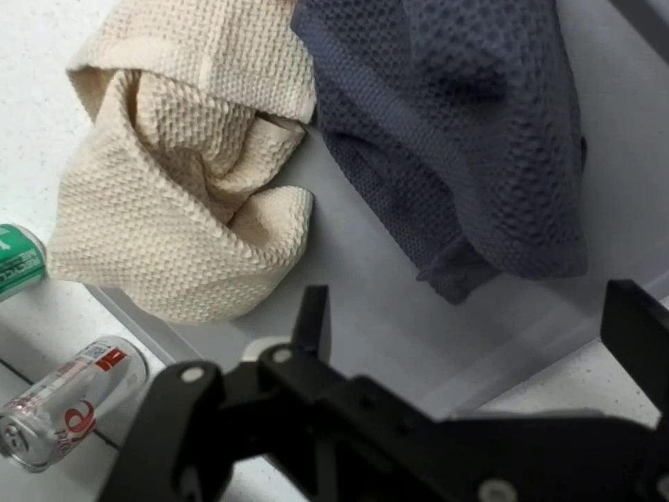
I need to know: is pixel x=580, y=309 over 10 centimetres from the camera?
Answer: Yes.
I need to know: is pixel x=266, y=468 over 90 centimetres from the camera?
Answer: No.
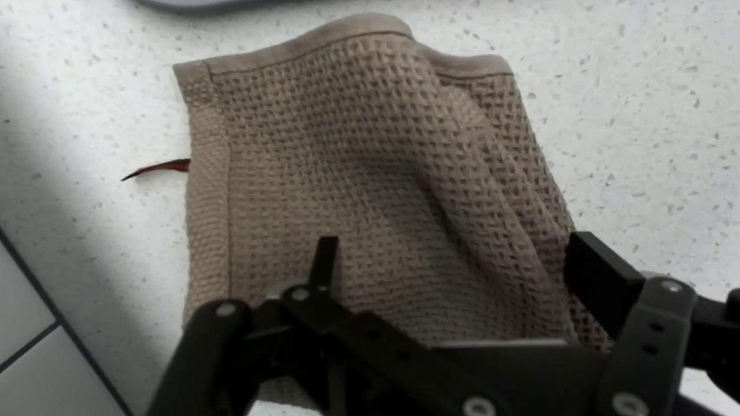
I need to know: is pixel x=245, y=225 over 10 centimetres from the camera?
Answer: Yes.
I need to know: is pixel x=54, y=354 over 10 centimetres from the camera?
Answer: Yes.
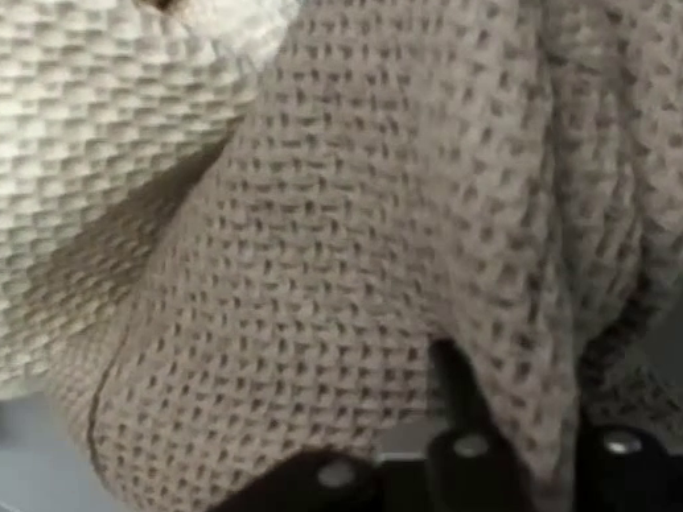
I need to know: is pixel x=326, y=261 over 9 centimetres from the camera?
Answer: Yes.
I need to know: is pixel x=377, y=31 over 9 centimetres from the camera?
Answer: Yes.
